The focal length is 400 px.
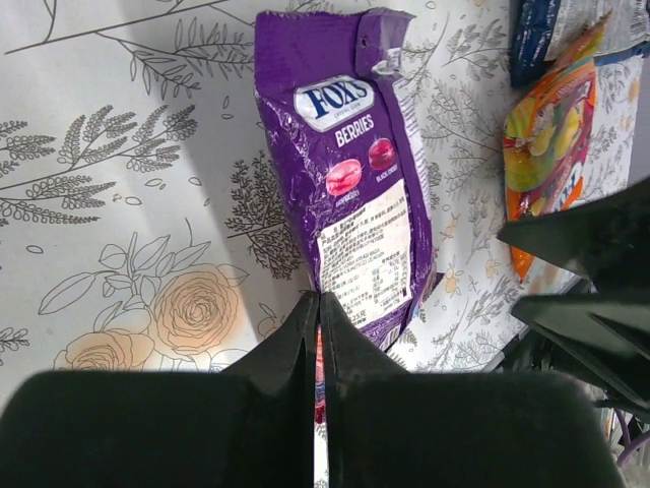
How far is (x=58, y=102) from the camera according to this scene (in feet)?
0.41

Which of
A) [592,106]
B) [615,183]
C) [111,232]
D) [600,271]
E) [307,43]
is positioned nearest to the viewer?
[307,43]

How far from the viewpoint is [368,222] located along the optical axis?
14.6 cm

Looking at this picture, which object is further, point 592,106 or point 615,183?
point 615,183

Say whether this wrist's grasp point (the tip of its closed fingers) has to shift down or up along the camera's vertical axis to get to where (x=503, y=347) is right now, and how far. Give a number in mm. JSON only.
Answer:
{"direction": "down", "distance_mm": 76}

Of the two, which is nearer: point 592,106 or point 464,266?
point 464,266

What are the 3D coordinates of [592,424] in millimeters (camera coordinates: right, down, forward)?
(22, 14, 32)

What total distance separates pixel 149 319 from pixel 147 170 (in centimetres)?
5.9

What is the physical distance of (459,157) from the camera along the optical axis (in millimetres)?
271

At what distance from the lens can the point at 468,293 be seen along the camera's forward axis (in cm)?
31.7

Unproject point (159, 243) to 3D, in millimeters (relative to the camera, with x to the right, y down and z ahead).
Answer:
(-66, -2, 154)

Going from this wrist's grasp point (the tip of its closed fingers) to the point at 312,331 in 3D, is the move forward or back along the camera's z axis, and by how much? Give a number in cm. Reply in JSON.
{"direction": "back", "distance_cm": 4.0}

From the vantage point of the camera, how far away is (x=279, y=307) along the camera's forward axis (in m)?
0.20

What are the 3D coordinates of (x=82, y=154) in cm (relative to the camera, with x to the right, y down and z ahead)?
(-8.3, -3.2, 13.2)

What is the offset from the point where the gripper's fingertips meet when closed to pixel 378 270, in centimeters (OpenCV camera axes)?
(2.5, -1.0, 1.2)

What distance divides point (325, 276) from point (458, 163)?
0.570ft

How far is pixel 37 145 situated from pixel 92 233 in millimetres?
32

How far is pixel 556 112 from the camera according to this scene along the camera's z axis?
0.27m

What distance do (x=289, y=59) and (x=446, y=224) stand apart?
7.59 inches

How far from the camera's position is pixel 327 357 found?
87 millimetres

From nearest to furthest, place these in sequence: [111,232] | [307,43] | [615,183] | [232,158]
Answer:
[307,43] < [111,232] < [232,158] < [615,183]

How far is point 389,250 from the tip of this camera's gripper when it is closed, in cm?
3.6

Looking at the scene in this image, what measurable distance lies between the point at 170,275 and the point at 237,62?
3.56 inches

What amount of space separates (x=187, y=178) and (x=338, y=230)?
0.07 meters

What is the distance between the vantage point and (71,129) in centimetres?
12.9

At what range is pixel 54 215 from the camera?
0.427ft
